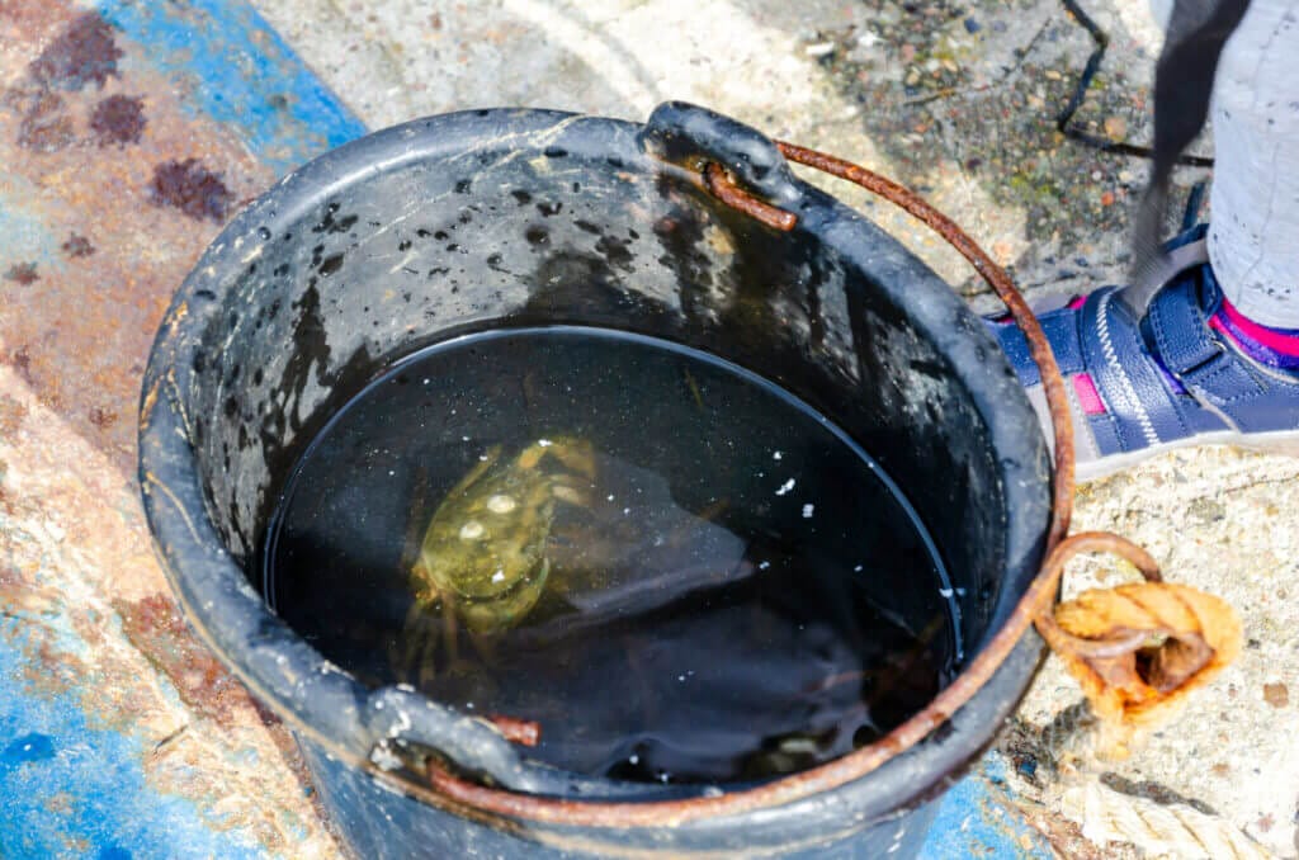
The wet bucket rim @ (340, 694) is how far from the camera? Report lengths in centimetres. Somewhere near 53.6 cm.
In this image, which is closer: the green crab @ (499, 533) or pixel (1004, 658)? The closer one is pixel (1004, 658).
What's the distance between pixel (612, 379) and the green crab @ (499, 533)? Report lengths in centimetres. Roughly 8.6 cm in a straight line.
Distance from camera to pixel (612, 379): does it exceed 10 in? yes
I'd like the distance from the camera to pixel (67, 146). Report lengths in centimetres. Roughly 83.5 cm.
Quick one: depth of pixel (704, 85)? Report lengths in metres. I'd estimate 0.946 m.
